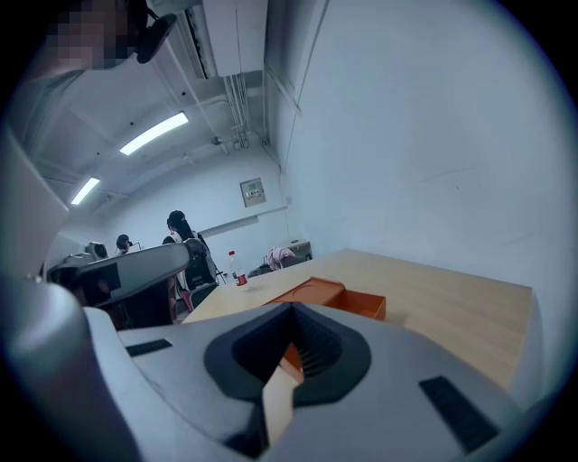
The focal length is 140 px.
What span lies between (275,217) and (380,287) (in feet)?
8.697

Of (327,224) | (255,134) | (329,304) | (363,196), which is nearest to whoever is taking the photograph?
(329,304)

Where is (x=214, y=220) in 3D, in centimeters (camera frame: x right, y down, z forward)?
(-168.2, -27.6, 273.3)

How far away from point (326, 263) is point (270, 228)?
222.2cm

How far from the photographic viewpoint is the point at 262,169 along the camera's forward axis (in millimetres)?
2790

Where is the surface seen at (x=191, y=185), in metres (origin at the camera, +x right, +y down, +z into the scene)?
(-2.247, -1.080, 2.579)

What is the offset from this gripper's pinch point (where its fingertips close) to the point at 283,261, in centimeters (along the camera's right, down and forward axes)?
(-9.8, 29.0, 153.6)

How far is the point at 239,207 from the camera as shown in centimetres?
279.2

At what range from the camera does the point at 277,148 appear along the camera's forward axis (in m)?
2.471

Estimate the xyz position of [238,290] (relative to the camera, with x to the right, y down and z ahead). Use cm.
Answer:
(-30.9, 33.3, 73.5)

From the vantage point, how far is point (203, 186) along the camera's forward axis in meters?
2.628

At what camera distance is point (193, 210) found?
2.636 m

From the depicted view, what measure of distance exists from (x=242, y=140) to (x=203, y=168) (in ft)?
3.538

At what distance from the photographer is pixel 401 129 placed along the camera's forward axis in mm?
349

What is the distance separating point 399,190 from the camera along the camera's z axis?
468mm

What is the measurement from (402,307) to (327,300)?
0.207m

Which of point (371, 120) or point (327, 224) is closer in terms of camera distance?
point (371, 120)

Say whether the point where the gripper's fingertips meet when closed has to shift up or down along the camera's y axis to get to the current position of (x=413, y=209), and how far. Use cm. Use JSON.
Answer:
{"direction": "up", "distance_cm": 14.6}

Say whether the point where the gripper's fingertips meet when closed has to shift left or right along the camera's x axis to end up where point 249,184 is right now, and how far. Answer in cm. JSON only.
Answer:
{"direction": "left", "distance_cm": 90.0}

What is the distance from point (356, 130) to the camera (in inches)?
22.39

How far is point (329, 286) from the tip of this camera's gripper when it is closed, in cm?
31.9

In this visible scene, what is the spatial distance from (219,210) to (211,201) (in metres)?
0.265

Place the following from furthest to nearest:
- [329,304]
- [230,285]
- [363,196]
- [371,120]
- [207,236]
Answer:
1. [207,236]
2. [230,285]
3. [363,196]
4. [371,120]
5. [329,304]

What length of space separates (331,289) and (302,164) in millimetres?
1504

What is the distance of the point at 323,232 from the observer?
4.914 ft

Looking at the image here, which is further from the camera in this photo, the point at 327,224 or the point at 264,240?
the point at 264,240
